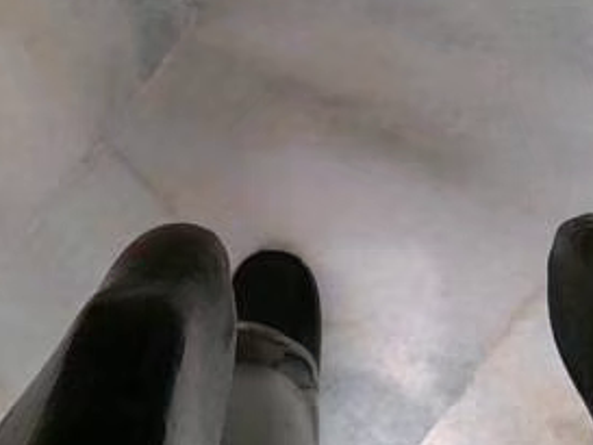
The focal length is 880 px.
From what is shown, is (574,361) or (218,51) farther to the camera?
(218,51)

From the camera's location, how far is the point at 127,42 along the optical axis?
638 mm

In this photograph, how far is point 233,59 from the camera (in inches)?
25.03

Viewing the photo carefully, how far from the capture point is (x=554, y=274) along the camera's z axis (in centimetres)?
10.4

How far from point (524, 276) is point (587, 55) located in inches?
6.62

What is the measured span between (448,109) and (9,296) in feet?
1.124

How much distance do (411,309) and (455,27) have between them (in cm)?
20.7

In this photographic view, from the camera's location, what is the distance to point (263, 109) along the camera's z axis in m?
0.634

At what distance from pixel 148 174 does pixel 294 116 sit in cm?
11.3

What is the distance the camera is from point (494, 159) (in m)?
0.631

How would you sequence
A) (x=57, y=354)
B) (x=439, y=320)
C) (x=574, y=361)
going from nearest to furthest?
(x=57, y=354) → (x=574, y=361) → (x=439, y=320)

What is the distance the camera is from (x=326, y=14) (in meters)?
0.635

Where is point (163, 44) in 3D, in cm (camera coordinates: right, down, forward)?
(-9.7, -13.1, 63.7)

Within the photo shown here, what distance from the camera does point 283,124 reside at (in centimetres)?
63.3

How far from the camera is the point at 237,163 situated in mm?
633

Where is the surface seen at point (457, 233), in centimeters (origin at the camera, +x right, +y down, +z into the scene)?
(11.5, 0.8, 62.9)

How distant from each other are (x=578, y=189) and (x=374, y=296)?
0.167 m

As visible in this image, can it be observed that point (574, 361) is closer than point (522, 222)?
Yes

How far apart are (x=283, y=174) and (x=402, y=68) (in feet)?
0.382

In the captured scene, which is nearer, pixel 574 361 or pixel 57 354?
pixel 57 354

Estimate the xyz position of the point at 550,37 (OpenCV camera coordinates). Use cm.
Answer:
(18.5, -13.5, 63.3)

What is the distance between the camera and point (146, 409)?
0.209 ft

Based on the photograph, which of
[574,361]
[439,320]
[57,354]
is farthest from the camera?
[439,320]
